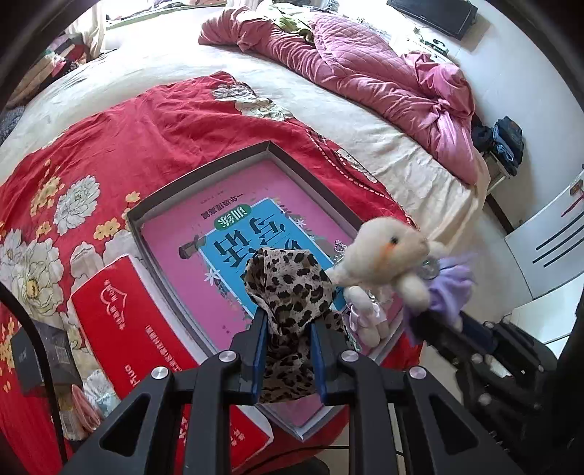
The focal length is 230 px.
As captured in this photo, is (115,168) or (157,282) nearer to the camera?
(157,282)

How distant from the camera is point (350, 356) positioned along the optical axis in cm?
7.8

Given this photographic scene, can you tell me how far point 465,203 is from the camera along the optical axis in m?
0.42

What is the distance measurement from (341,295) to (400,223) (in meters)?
0.13

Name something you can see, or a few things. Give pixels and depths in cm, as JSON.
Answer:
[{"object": "leopard-print cloth", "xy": [288, 289], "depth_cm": 11.2}, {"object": "red box", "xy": [120, 329], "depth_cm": 11.7}, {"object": "bear", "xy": [387, 252], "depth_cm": 12.3}, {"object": "red floral cloth", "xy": [128, 146], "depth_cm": 28.5}, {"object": "shallow grey box", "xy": [204, 175], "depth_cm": 26.4}]

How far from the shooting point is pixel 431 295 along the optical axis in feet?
0.37

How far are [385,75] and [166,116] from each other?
64.5 cm

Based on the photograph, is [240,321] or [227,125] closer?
[240,321]

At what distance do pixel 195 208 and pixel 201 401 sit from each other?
9.58 inches

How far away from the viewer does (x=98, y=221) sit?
8.70 inches

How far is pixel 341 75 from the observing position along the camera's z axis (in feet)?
1.55

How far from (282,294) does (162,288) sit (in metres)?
0.14

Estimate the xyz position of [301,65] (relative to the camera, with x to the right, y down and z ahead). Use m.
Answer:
(0.035, -0.594, 0.516)

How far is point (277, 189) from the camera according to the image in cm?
29.7

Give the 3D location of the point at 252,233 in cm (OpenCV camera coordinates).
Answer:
(-4.4, -2.6, 26.2)

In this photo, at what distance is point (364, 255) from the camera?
0.13 m

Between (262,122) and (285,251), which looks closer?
(285,251)

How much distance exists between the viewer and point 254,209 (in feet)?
0.91
